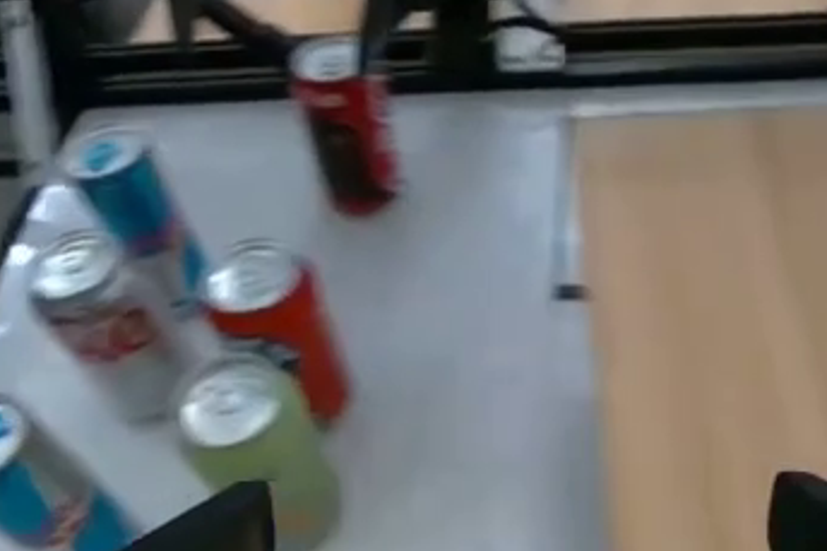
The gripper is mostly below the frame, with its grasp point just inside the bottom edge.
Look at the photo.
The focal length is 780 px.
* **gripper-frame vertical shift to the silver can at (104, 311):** Down by 5 centimetres.
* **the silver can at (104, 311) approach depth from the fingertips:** 33 centimetres.
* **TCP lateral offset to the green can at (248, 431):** Left by 11 centimetres.
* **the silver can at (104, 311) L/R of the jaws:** Left.
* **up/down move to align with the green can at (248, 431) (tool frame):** Down by 9 centimetres.
